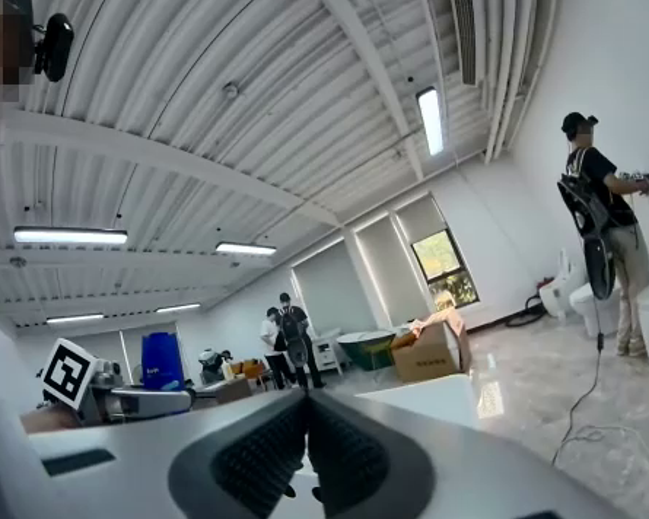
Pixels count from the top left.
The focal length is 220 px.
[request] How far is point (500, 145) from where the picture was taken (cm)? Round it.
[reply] 276 cm
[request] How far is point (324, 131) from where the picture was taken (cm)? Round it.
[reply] 224 cm
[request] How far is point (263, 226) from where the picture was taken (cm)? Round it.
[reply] 368 cm
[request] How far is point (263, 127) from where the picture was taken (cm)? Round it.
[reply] 189 cm
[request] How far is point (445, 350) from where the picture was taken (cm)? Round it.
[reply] 211 cm
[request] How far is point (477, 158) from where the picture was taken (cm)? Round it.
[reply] 340 cm
